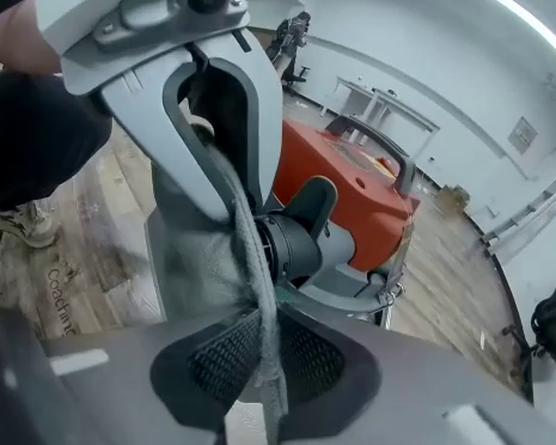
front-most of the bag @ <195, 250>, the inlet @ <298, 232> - the bag
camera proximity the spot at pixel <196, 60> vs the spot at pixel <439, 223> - the spot at pixel <196, 60>
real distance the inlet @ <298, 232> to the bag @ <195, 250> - 76 millimetres
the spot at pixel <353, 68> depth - 2973 millimetres
